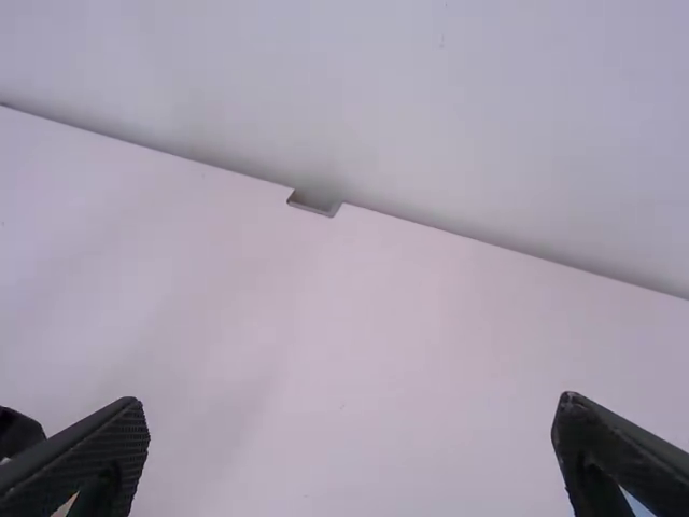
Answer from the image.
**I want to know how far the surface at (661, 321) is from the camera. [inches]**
16.7

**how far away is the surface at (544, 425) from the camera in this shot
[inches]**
13.9

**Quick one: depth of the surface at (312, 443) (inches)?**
13.3

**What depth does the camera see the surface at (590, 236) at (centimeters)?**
45.7

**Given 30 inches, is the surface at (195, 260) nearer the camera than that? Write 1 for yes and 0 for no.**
1

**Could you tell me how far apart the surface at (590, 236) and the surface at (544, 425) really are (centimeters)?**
22.0

